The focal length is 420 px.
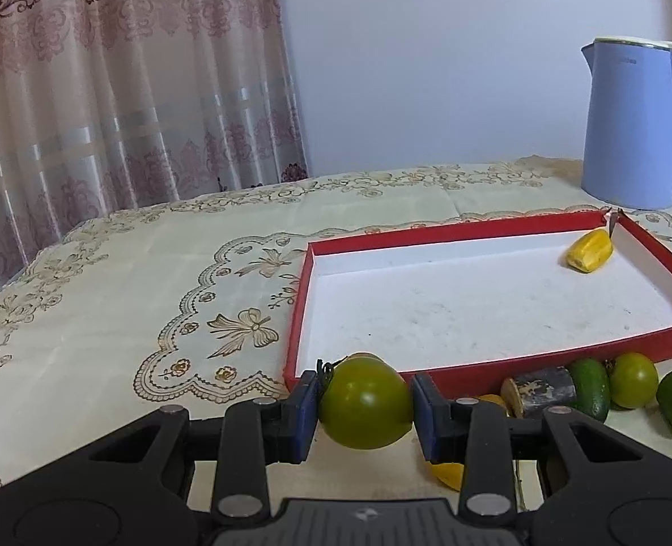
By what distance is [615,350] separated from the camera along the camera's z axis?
0.213 metres

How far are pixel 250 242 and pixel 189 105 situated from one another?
735 mm

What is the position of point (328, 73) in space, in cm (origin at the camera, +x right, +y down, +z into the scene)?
(-3.1, -65.0, 127.6)

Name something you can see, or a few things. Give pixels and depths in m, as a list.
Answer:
- red tray (670, 338): 0.212 m
- green tomato (364, 404): 0.125 m
- counter (143, 288): 0.446 m

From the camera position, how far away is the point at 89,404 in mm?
281

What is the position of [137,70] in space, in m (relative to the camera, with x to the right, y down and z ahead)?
(-0.495, -0.495, 0.876)

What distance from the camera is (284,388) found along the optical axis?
27.8 centimetres

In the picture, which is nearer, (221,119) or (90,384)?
(90,384)

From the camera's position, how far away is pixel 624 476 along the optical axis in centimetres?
5.6

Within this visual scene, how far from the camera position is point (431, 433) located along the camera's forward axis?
3.82 inches

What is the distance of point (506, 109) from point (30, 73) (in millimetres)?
1276

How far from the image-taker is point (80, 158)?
0.813 metres

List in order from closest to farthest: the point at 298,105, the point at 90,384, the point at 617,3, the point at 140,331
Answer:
the point at 90,384, the point at 140,331, the point at 617,3, the point at 298,105

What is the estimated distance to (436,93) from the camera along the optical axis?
3.898ft

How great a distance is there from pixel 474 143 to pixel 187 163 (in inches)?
33.20

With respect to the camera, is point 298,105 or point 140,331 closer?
point 140,331

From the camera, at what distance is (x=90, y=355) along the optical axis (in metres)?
0.341

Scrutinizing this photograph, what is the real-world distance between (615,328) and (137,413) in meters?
0.360
